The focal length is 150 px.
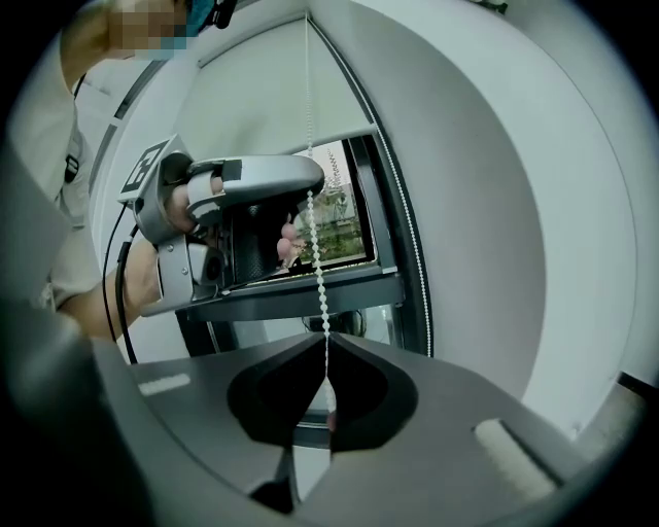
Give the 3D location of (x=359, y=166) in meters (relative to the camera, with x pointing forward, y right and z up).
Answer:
(0.331, 0.067, 0.220)

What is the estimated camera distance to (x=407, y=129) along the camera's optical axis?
7.79 inches

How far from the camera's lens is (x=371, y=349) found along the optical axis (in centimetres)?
7.9

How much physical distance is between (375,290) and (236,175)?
32.2 centimetres

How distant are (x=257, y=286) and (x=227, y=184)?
337 mm

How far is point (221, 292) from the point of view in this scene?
0.133 meters

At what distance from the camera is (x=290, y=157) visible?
0.353 feet

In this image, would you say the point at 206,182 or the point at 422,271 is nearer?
the point at 206,182

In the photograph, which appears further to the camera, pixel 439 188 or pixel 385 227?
pixel 385 227

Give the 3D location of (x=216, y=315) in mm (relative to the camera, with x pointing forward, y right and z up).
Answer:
(427, -373, -181)

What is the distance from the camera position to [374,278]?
0.337 meters

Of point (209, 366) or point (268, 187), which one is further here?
point (268, 187)

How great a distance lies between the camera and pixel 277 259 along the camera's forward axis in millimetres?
148

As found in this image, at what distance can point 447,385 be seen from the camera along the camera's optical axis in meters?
0.042

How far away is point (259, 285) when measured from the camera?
1.252 feet

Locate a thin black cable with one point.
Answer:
[119, 293]

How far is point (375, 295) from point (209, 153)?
593mm

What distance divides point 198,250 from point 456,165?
25.3 cm
